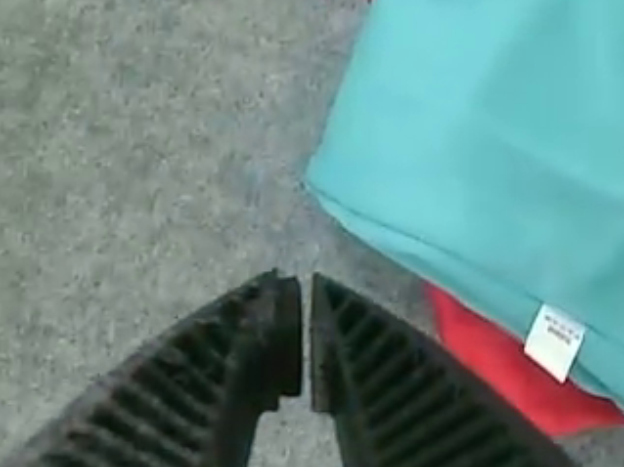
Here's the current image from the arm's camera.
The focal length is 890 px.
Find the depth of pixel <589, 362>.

24.0 cm

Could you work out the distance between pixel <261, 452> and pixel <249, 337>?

18.2 cm

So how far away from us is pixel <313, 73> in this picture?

28.9 cm

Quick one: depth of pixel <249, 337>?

11.8 cm

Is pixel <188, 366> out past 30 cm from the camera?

no

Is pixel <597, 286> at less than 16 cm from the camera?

no

